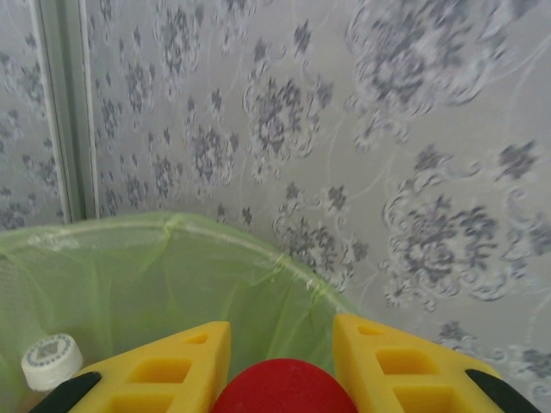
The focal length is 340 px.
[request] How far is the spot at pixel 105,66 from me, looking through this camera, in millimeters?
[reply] approx. 349 mm
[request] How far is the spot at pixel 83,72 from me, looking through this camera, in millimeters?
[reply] approx. 378 mm
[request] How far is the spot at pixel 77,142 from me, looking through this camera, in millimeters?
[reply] approx. 437 mm
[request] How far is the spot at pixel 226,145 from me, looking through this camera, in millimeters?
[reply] approx. 246 mm
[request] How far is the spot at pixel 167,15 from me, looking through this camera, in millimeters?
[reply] approx. 250 mm
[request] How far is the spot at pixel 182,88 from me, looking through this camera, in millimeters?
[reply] approx. 265 mm
